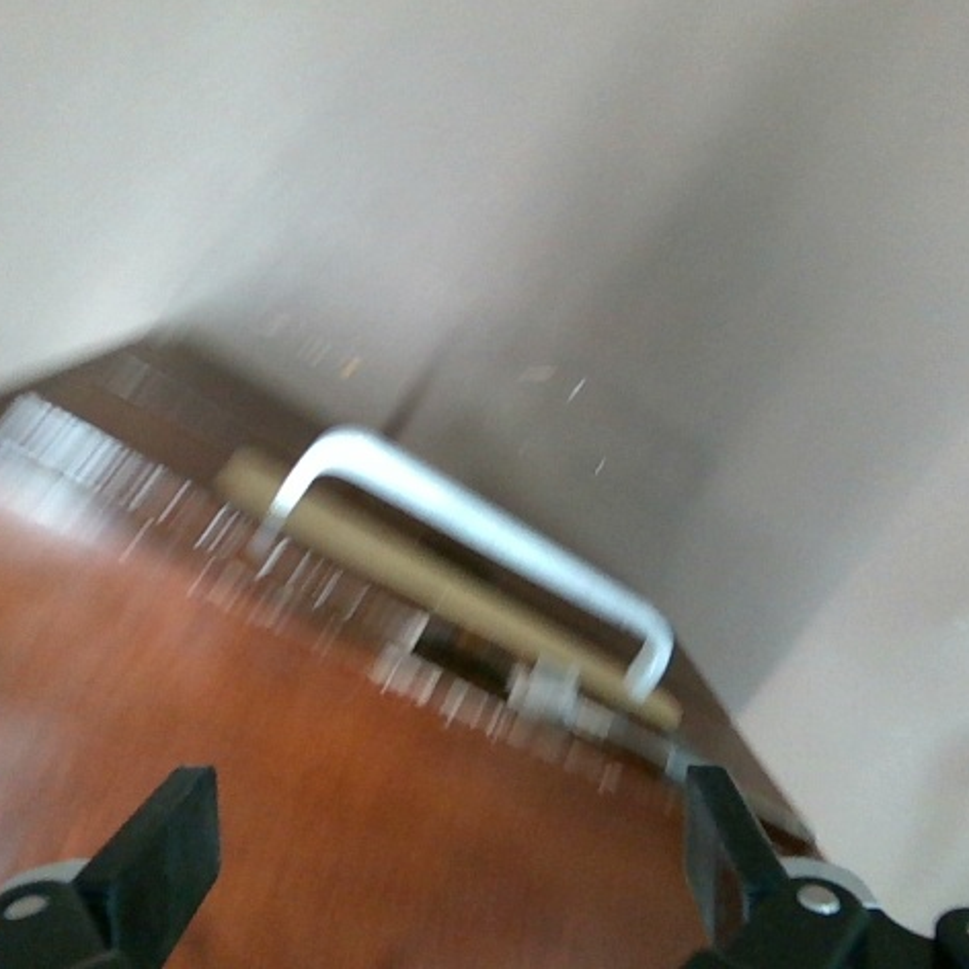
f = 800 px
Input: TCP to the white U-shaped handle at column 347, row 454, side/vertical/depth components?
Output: Left 4.3 cm / up 6.3 cm / forward 11.5 cm.
